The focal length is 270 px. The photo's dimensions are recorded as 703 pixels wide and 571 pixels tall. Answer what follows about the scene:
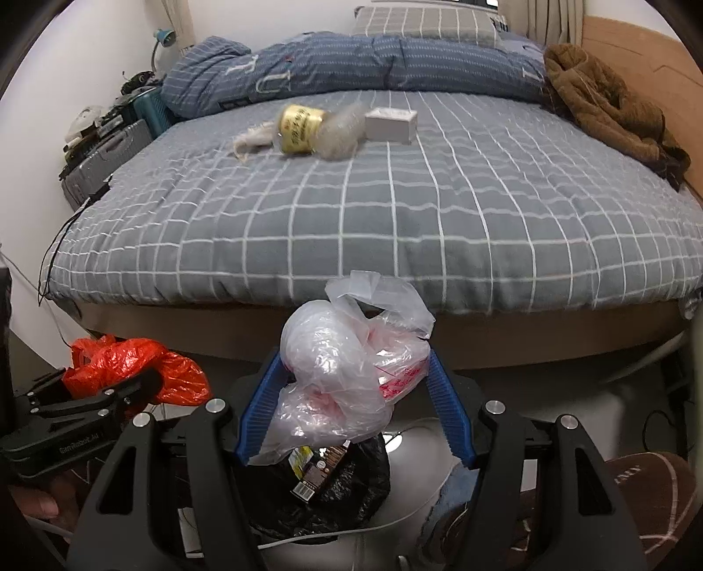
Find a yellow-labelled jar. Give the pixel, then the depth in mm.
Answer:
[301,128], 331 mm

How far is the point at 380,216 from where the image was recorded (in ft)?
0.809

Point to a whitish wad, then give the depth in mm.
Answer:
[253,141], 395 mm

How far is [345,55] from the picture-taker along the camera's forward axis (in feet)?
2.164

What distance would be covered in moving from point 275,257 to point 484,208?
8.44 inches

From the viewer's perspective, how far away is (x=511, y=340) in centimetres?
32.6

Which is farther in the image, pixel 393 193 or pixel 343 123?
pixel 343 123

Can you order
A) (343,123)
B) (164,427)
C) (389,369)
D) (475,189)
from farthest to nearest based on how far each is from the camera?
(343,123), (475,189), (389,369), (164,427)

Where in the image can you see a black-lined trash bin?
[343,492]

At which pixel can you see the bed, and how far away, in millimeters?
(374,220), 245 millimeters

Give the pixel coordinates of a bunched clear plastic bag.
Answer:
(347,378)

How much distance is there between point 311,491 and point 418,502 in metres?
0.246

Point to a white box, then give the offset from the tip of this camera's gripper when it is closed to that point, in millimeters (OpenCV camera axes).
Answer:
(391, 125), offset (50, -278, 225)

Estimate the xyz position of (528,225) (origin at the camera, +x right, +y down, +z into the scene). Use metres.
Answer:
(0.175, -0.062, 0.233)

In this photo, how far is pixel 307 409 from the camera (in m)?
0.088

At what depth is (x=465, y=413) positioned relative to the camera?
71 mm

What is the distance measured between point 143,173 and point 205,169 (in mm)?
302

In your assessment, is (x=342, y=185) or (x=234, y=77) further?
(x=234, y=77)

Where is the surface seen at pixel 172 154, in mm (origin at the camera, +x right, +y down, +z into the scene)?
(-495, -352, 532)

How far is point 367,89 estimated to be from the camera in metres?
0.763

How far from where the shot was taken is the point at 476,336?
0.320m

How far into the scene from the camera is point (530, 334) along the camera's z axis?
0.314 metres

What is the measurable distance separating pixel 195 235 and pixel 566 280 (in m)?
0.406
